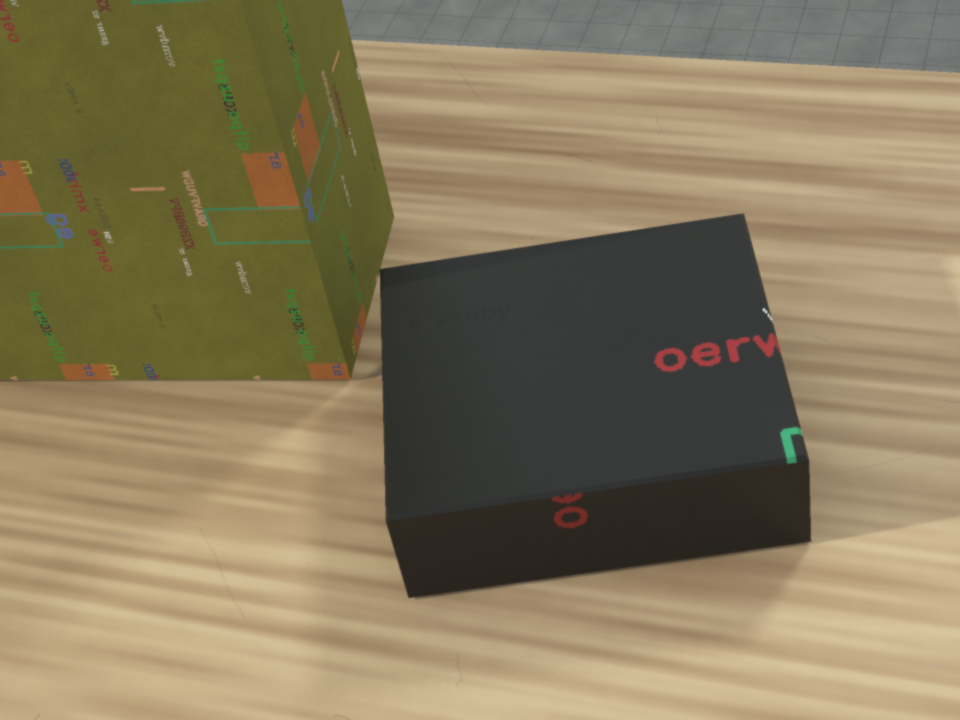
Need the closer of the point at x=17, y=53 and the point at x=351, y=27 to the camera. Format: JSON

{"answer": "point at x=17, y=53"}

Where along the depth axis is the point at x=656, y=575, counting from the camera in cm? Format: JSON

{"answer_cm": 33.9}

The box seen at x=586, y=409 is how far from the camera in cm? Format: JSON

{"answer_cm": 33.8}

